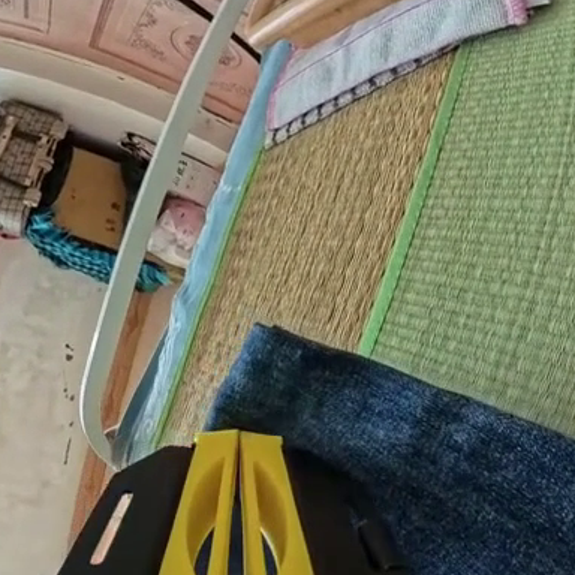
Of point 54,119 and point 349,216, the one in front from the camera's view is point 349,216.
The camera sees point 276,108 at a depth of 56.7 centimeters.
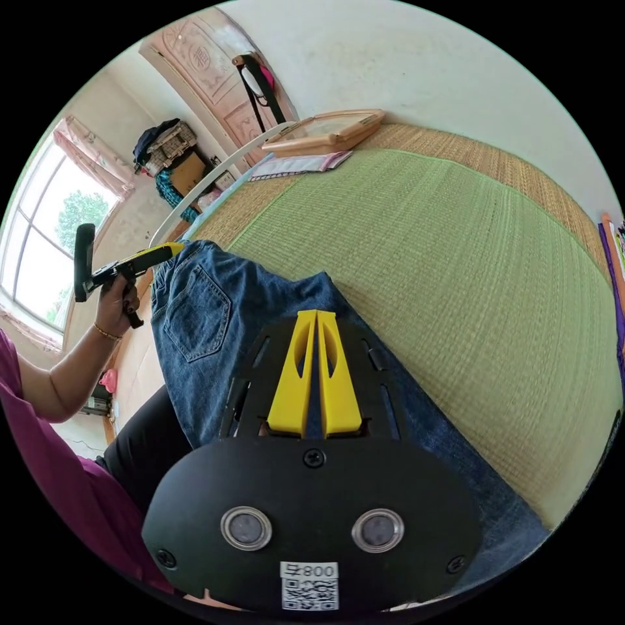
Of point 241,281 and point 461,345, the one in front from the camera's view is point 461,345.
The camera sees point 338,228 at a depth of 33.0 centimeters.
